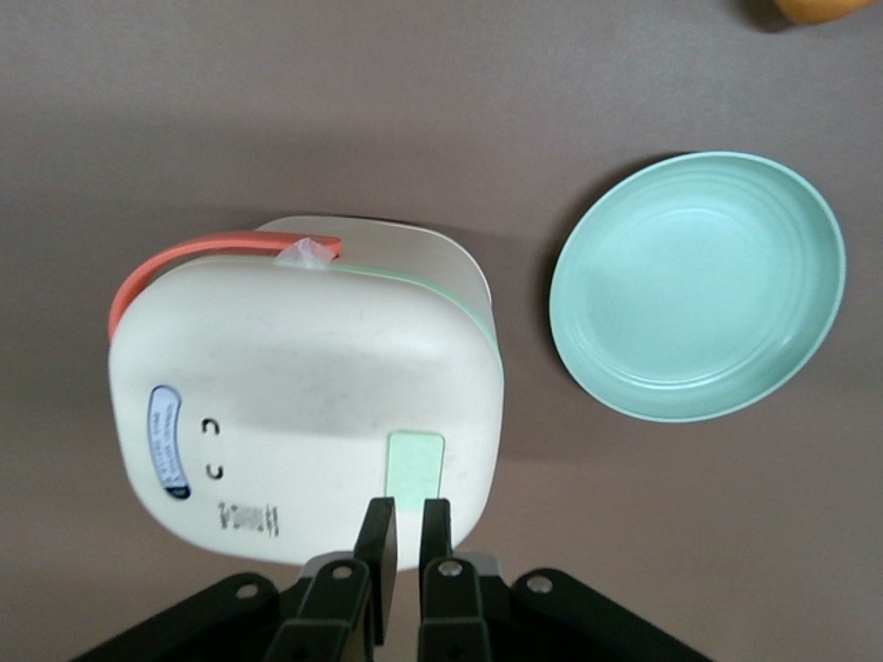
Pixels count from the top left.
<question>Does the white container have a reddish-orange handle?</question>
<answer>Yes, it has a reddish-orange handle.</answer>
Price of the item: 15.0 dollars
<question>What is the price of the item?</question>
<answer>The item's price is 15.0 dollars.</answer>
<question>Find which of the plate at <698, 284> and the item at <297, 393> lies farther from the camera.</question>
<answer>The plate</answer>
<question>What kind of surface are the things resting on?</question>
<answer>They are resting on a plain, greyish-brown surface.</answer>
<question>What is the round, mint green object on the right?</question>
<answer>It is a plate.</answer>
